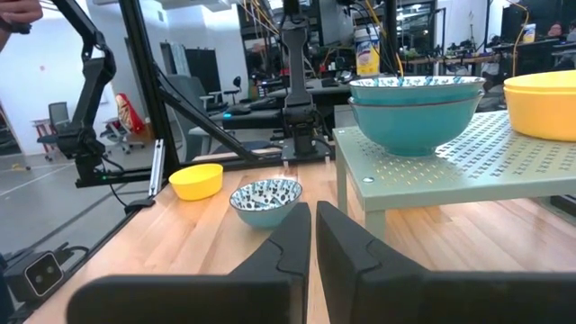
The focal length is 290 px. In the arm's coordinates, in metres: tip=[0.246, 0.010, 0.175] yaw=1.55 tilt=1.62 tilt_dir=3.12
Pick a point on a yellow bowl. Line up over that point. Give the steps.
Yellow bowl: at (541, 111)
Spot straight below the gripper: below the image
Offset right in the image ~ 0.225 m
Offset up in the image ~ 0.173 m
Image right, in the arm's axes = (cos(yaw), sin(yaw)) = (cos(1.55), sin(1.55)) = (0.021, 1.000)
Image up, in the arm's axes = (-sin(yaw), cos(yaw)) = (-1.000, 0.021)
Move = offset right * image right + offset up * image up = 0.225 * (0.021, 1.000) + 0.173 * (-1.000, 0.021) = (-0.168, 0.229) m
Goal = tip + move = (0.246, 0.010) + (-0.168, 0.229) = (0.078, 0.239) m
Distance to move = sqrt((-0.168)**2 + 0.229**2) = 0.284 m
Lined up to begin with (within 0.02 m)? 0.284 >= 0.02, so no
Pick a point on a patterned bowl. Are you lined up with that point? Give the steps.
Patterned bowl: at (409, 90)
Spot straight below the gripper: below the image
Offset right in the image ~ 0.089 m
Offset up in the image ~ 0.136 m
Image right, in the arm's axes = (cos(yaw), sin(yaw)) = (cos(1.55), sin(1.55)) = (0.021, 1.000)
Image up, in the arm's axes = (-sin(yaw), cos(yaw)) = (-1.000, 0.021)
Move = offset right * image right + offset up * image up = 0.089 * (0.021, 1.000) + 0.136 * (-1.000, 0.021) = (-0.134, 0.092) m
Goal = tip + move = (0.246, 0.010) + (-0.134, 0.092) = (0.112, 0.102) m
Distance to move = sqrt((-0.134)**2 + 0.092**2) = 0.163 m
Lined up (within 0.02 m)? 0.163 >= 0.02, so no
